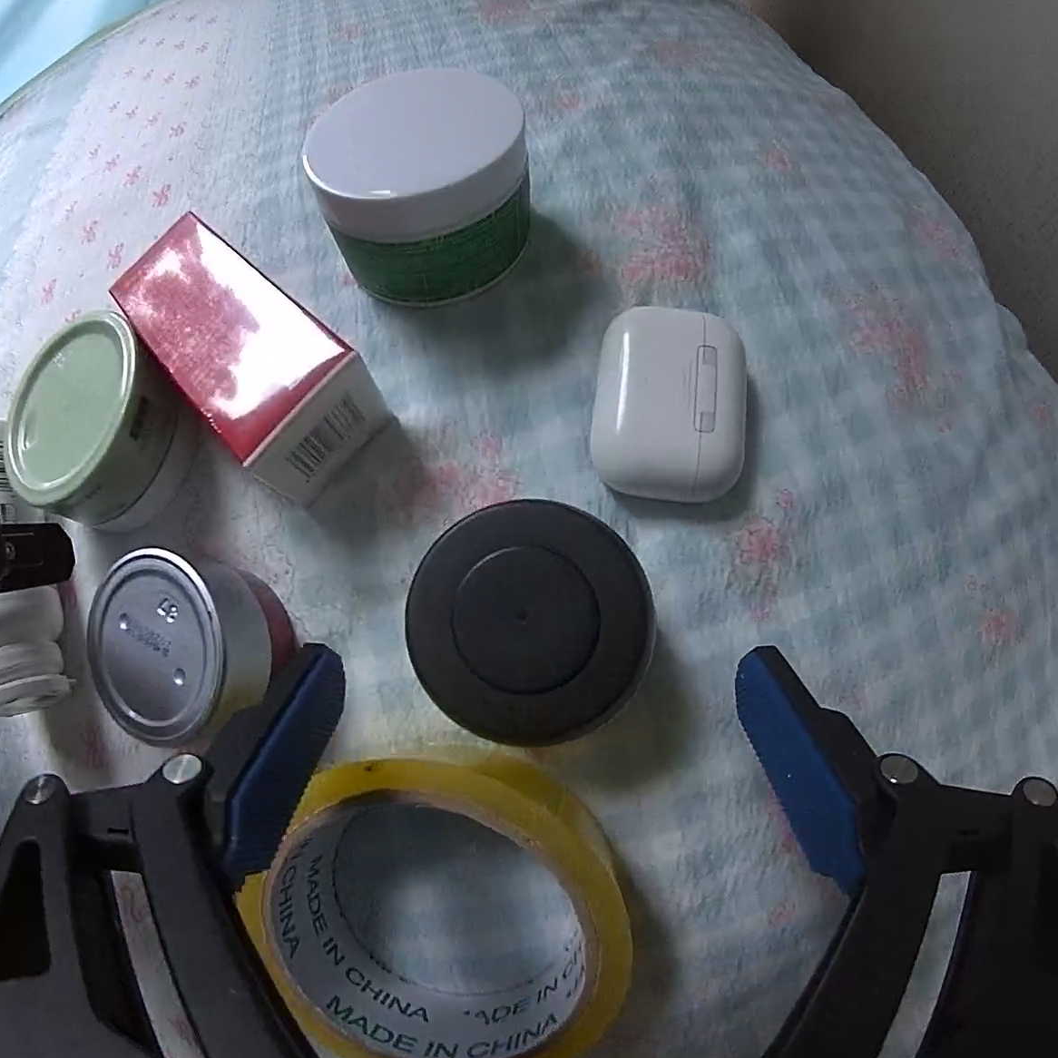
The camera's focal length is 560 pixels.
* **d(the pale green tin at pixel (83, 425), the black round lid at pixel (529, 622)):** 148 mm
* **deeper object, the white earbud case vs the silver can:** the white earbud case
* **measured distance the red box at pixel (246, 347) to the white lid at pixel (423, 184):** 64 mm
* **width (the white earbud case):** 42 mm
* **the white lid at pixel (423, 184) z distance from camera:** 127 mm
